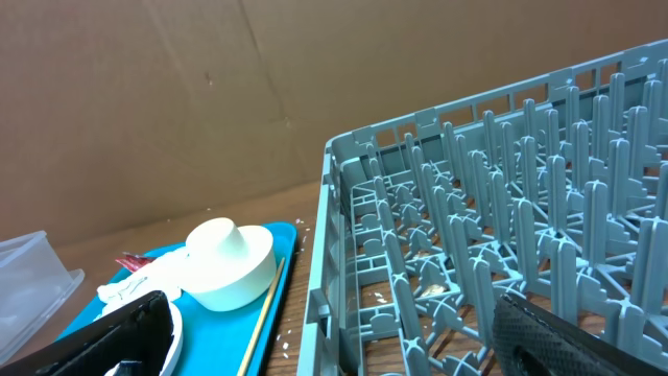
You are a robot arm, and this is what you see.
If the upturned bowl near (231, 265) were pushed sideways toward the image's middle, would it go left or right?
Right
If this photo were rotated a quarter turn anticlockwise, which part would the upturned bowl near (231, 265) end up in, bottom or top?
Bottom
